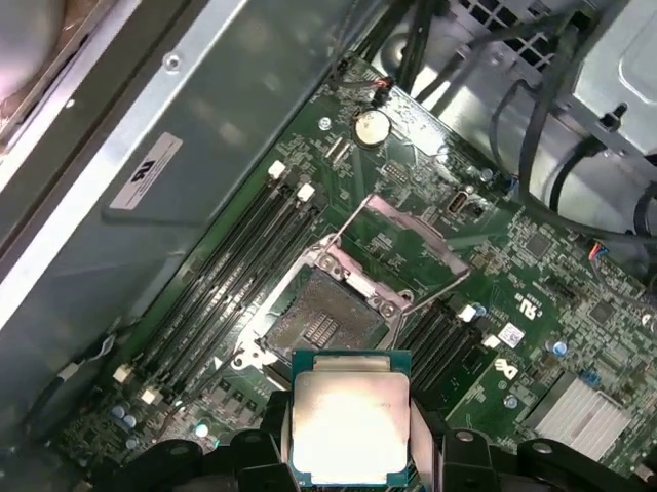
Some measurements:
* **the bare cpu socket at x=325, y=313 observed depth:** 24.7cm.
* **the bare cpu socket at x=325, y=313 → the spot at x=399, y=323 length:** 4.5cm.
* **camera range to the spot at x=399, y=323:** 24.4cm.
